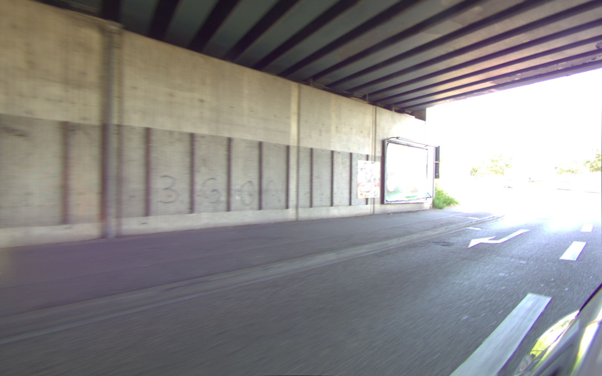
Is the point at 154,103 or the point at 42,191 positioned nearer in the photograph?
the point at 42,191

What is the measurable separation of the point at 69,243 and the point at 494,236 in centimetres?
1047

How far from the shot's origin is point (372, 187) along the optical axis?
12964 millimetres

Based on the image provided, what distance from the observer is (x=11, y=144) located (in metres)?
5.77

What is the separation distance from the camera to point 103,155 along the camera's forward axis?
6749 mm

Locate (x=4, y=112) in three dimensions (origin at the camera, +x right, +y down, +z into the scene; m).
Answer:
(-5.35, -1.26, 5.69)

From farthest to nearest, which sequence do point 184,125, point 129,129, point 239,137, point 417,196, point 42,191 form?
1. point 417,196
2. point 239,137
3. point 184,125
4. point 129,129
5. point 42,191

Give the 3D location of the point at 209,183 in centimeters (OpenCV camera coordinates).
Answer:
(-235, -2, 834)

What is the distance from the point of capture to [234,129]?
881cm

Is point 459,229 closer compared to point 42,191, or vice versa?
point 42,191

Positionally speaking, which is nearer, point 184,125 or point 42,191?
point 42,191

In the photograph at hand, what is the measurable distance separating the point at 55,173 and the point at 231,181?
3.95 meters

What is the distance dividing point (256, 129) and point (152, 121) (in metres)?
2.90

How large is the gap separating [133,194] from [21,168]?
6.47ft

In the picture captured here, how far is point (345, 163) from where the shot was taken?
11890 millimetres

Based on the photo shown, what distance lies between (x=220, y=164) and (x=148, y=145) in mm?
1918

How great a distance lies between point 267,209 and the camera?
9566 millimetres

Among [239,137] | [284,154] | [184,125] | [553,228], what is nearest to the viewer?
[184,125]

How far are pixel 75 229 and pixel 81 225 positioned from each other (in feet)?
0.41

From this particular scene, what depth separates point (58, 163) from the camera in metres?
6.21

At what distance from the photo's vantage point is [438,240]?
8.42 meters

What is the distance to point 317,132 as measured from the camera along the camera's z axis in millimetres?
10932

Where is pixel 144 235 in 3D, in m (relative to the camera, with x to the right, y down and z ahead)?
(-3.45, 1.12, 7.02)
